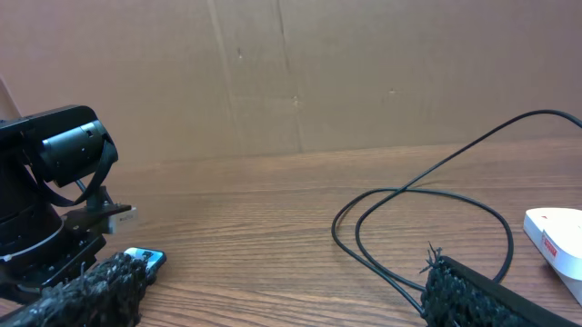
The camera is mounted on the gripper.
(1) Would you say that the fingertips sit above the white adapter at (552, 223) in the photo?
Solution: no
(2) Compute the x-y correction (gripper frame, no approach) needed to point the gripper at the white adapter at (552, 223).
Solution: right by 264 millimetres, down by 107 millimetres
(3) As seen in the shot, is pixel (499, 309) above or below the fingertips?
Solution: below
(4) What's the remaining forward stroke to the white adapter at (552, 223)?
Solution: 171 millimetres
